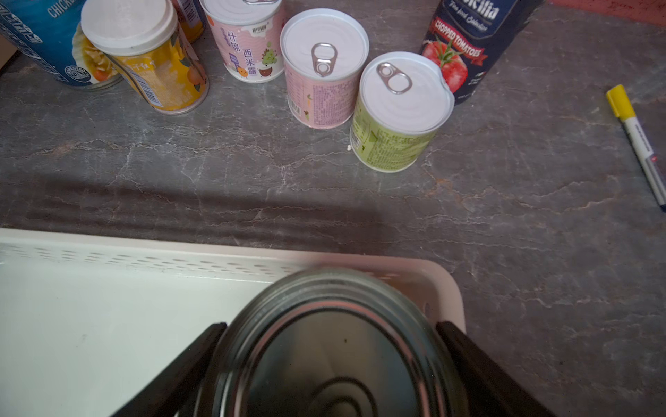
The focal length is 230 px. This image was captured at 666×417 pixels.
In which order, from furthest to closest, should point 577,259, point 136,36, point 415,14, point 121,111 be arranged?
point 415,14 → point 121,111 → point 577,259 → point 136,36

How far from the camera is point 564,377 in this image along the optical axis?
182mm

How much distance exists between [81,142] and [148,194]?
0.09 m

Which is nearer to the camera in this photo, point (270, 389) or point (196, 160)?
point (270, 389)

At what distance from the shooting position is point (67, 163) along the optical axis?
0.21 metres

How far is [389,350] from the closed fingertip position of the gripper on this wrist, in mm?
25

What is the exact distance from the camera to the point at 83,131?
0.744ft

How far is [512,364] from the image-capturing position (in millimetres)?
183

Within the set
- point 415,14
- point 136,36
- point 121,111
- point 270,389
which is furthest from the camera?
point 415,14

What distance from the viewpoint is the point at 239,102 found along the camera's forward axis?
0.812 feet

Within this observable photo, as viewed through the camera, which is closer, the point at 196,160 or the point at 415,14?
the point at 196,160

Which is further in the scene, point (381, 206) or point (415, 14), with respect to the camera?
point (415, 14)

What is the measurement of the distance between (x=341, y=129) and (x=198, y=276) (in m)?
0.18

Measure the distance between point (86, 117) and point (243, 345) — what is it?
11.41 inches

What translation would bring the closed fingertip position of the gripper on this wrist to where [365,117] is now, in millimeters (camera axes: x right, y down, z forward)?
(29, -116, 93)

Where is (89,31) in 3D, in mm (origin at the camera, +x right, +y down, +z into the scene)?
(-178, -119, 173)

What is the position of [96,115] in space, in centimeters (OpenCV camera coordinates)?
(-23.2, -8.2, 23.3)

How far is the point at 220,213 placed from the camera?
209 mm

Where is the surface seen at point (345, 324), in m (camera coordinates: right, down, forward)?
(0.006, 0.040, 0.084)

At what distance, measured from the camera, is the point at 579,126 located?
0.856ft

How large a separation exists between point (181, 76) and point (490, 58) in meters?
0.28

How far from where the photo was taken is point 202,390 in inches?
2.86

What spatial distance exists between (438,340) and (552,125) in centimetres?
30.1

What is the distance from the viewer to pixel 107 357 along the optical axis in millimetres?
168

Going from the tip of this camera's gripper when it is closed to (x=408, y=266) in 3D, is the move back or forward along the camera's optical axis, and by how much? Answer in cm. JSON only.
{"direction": "forward", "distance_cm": 2.7}

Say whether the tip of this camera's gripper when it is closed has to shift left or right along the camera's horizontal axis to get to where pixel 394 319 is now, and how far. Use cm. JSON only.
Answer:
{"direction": "right", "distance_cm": 2.3}

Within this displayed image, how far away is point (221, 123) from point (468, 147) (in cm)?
25.7
